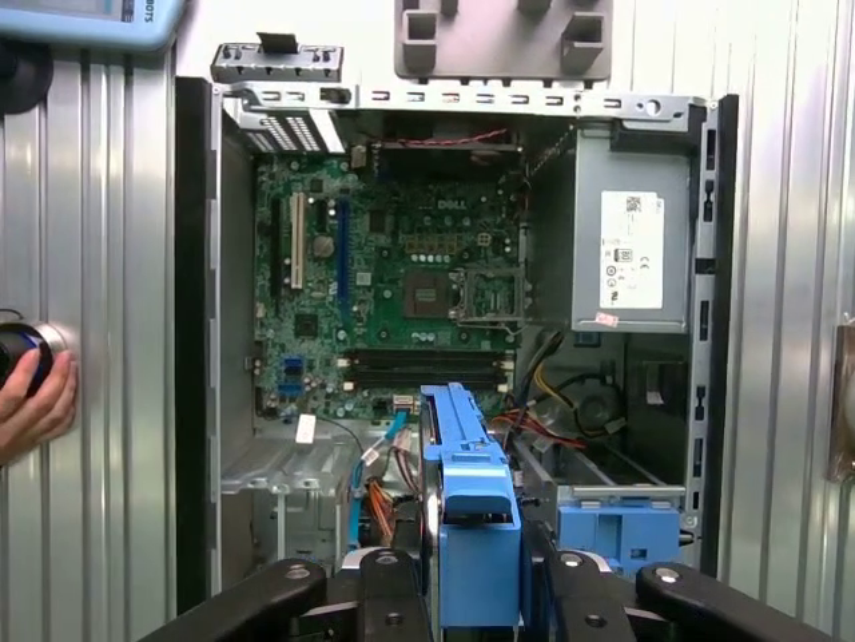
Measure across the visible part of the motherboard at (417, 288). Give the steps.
Real span ~ 24.4 cm
Opposite edges: (255, 288), (524, 288)
Span in pixels = 524 - 255 = 269 px
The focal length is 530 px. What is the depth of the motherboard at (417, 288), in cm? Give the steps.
Distance from the camera = focal length * real span / span in pixels = 530 * 24.4 / 269 = 48.1 cm
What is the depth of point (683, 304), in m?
0.354
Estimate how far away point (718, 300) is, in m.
0.344
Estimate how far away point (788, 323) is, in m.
0.517
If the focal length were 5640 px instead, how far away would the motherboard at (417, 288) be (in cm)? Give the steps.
Distance from the camera = focal length * real span / span in pixels = 5640 * 24.4 / 269 = 511.6 cm
